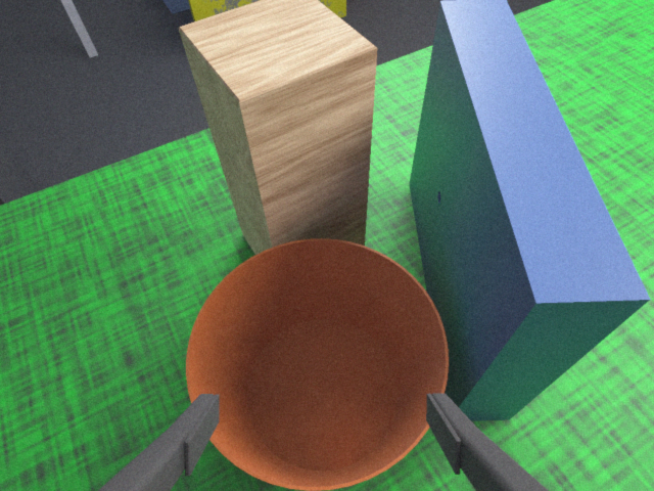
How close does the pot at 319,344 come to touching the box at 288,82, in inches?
roughly 0.3 inches
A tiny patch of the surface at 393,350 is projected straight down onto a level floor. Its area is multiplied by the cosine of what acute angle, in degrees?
roughly 72°
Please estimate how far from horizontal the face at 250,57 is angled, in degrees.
roughly 0°
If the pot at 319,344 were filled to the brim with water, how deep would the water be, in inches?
roughly 2.9 inches
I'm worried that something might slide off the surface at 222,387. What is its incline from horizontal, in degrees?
roughly 75°
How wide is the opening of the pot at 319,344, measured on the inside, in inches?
roughly 5.3 inches
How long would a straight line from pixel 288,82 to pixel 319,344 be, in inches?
roughly 7.2 inches
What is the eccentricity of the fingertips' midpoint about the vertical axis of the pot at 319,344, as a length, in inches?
roughly 2.1 inches
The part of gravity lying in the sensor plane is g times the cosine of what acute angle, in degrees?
roughly 55°
